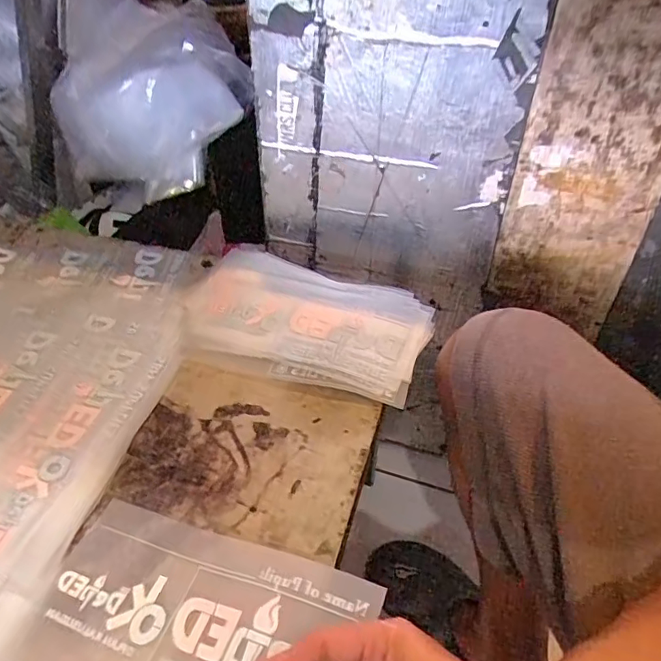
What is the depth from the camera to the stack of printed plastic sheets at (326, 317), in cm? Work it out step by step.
Edge pixels: (189, 290), (419, 354)
Real size parallel to the image plane ≈ 26.5 cm
Apparent size = √((419 − 189)² + (354 − 290)²) = 239 px
Focal length ≈ 500 px
Depth = focal length × real size ÷ apparent size = 500 × 26.5 ÷ 239 = 55.4 cm
